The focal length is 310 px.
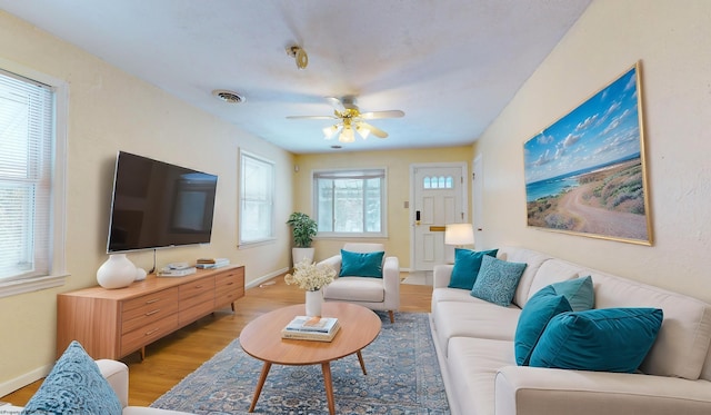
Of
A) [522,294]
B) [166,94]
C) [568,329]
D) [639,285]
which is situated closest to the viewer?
[568,329]

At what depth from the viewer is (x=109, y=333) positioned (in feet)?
7.02

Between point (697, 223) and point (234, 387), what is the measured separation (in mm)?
2558

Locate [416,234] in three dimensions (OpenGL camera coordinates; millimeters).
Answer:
(1159, -511, -5945)

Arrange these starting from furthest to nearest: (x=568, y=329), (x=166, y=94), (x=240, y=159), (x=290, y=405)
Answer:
(x=240, y=159)
(x=166, y=94)
(x=290, y=405)
(x=568, y=329)

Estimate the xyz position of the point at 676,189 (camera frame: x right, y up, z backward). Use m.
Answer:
(1.38, 0.08, -1.33)

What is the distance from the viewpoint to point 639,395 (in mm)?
937

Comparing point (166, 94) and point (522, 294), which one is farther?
point (166, 94)

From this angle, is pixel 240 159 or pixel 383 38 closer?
pixel 383 38

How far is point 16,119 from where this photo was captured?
2.06 meters

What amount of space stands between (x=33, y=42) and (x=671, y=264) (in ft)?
12.9

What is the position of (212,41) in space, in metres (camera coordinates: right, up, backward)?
(-1.07, 1.24, -2.32)

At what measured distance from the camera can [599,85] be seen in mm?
1826

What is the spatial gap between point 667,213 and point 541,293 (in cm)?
63

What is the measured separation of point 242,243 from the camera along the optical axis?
452cm

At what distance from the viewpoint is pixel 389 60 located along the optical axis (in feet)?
8.52

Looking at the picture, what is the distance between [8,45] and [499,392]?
3330 millimetres

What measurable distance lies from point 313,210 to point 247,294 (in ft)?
7.90

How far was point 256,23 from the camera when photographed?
210 cm

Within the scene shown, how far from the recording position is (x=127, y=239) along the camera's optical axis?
2.66 metres

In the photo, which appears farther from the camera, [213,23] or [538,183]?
[538,183]

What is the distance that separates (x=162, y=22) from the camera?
6.88 ft

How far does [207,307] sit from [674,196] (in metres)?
3.51
